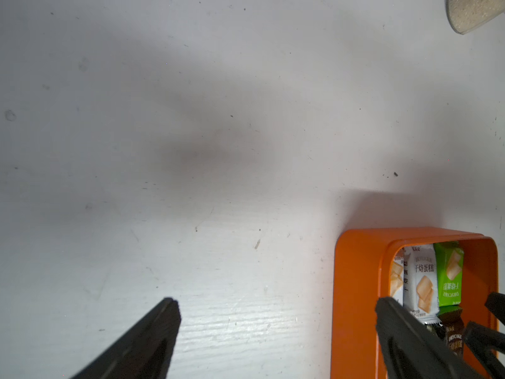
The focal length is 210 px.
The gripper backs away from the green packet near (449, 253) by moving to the left.
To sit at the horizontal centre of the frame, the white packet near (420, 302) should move left.
